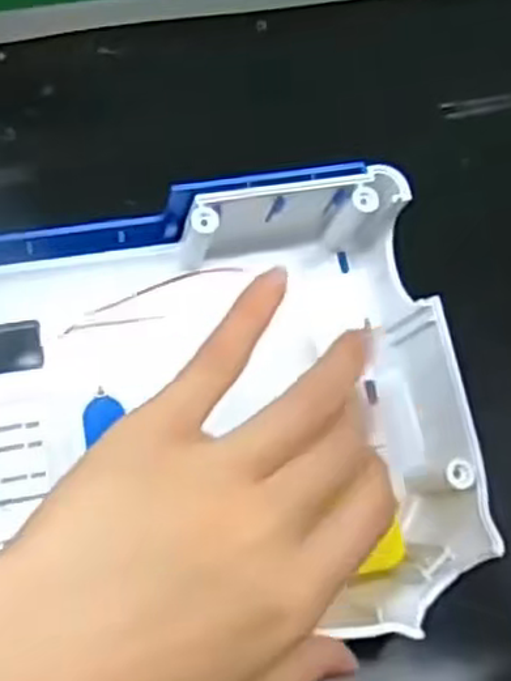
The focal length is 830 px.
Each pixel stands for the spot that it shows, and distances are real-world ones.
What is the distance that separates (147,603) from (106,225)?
0.148 metres

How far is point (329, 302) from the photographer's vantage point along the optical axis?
32.6cm

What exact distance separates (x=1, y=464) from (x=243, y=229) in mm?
118

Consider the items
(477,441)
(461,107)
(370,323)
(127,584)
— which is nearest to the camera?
(127,584)

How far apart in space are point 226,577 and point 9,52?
0.298 metres

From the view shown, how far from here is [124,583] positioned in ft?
0.640

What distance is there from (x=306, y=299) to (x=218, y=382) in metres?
0.114

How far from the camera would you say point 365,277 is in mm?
327

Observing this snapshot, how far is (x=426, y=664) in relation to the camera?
0.971 ft

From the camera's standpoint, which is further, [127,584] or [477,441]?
[477,441]

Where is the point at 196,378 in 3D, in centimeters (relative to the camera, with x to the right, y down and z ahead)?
(-1.5, 0.9, 21.6)

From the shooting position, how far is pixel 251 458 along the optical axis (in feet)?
0.697

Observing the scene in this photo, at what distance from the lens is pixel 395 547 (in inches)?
11.06

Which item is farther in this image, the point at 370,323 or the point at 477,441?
the point at 370,323

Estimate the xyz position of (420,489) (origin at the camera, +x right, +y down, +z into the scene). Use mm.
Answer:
(56, 50, 303)

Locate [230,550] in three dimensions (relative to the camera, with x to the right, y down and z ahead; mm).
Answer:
(-6, 48, 202)

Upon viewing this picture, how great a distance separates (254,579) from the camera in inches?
7.98

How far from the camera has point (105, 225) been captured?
300mm

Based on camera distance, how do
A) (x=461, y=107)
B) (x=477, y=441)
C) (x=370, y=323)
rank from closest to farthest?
(x=477, y=441), (x=370, y=323), (x=461, y=107)

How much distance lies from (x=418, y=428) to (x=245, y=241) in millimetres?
90

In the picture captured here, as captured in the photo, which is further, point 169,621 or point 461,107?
point 461,107

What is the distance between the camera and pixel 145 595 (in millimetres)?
195
